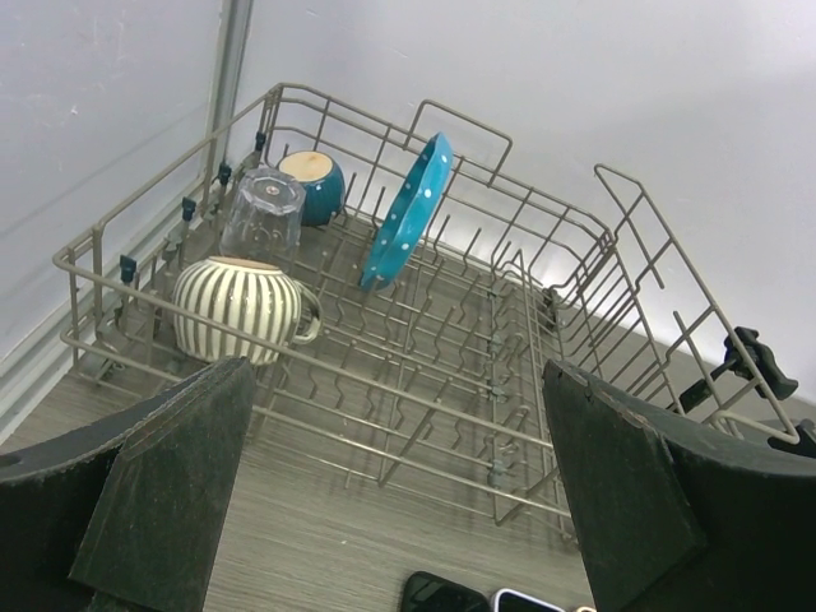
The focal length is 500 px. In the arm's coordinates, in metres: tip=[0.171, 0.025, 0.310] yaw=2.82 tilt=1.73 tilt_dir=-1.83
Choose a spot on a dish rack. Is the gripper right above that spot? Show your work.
Dish rack: at (370, 383)
Spot straight below the gripper: below the picture
Gap right in the picture ~ 0.030 m
Gap up in the picture ~ 0.114 m
Picture right, in the arm's axes = (cos(yaw), sin(yaw)) = (cos(2.82), sin(2.82)) = (-0.949, 0.316)
Picture up, in the arm's axes = (-sin(yaw), cos(yaw)) = (-0.316, -0.949)
Move = gap right * picture right + gap up * picture up = 0.030 * (-0.949, 0.316) + 0.114 * (-0.316, -0.949) = (-0.064, -0.099) m
Target = tip + move = (0.171, 0.025) + (-0.064, -0.099) = (0.107, -0.074) m
Length of the move = sqrt((-0.064)**2 + (-0.099)**2) = 0.118 m
Lined up (within 0.02 m)? 0.118 >= 0.02, so no
